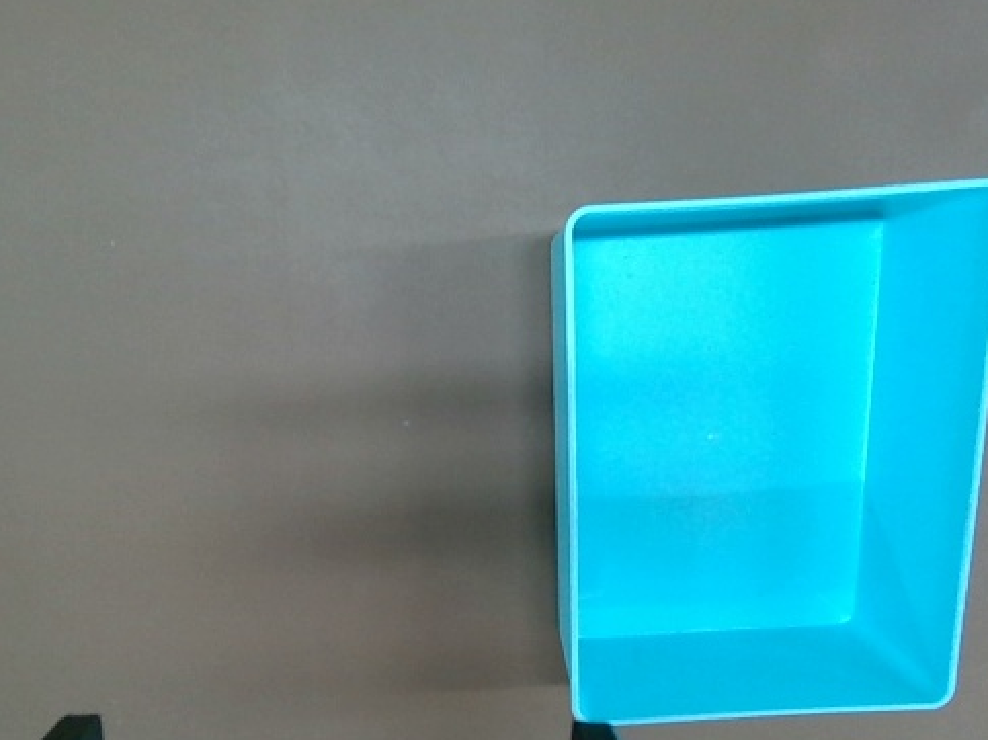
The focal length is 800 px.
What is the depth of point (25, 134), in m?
0.523
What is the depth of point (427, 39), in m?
0.505
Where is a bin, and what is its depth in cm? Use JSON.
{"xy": [720, 449], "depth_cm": 56.2}
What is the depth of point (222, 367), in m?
0.557
